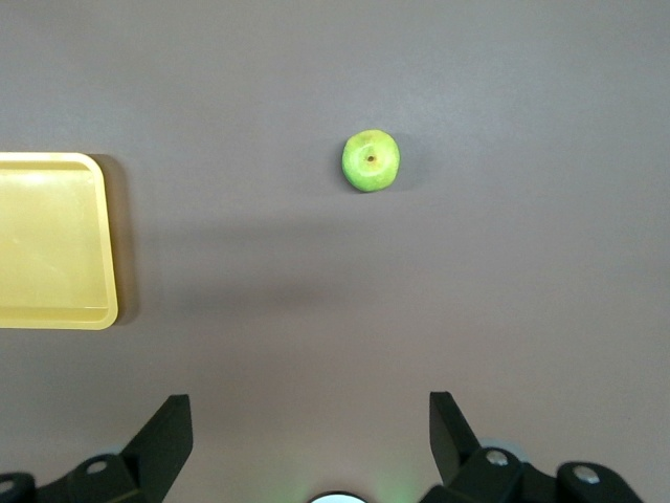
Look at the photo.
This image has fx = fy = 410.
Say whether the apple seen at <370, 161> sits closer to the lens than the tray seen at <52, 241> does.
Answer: Yes.
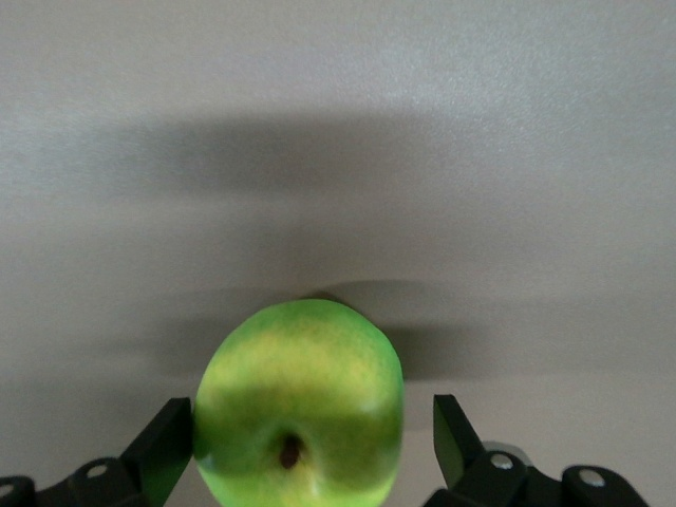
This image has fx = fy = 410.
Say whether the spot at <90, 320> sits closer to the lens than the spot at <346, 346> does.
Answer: No.
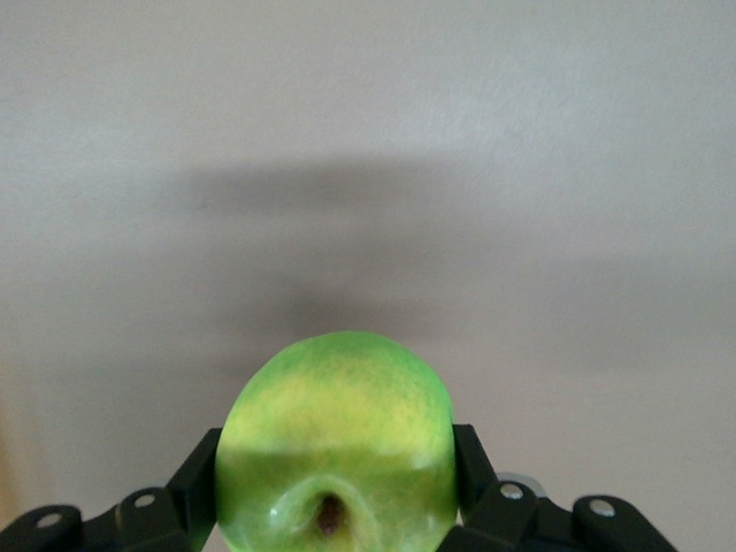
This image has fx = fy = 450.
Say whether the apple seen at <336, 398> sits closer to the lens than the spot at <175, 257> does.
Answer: Yes.
